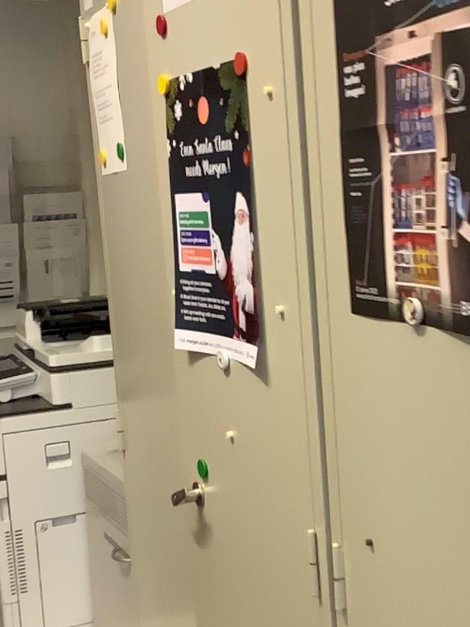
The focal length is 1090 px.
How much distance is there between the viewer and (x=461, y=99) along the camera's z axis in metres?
1.01

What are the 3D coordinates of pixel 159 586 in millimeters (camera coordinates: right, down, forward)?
(-142, 513, 2049)

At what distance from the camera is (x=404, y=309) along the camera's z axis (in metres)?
1.12

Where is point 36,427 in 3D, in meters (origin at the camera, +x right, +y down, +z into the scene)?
(-0.49, 0.28, 2.75)

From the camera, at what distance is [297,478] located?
1440 millimetres

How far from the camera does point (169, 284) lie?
179 cm

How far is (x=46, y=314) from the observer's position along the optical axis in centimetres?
292

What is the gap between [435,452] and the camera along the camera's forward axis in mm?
1113

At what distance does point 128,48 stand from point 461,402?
1142 millimetres

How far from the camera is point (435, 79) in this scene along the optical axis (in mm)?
1042

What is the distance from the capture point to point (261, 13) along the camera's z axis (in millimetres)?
1383

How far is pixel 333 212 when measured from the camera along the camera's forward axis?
125cm

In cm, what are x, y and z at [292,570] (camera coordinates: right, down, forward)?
(8, 36, 149)
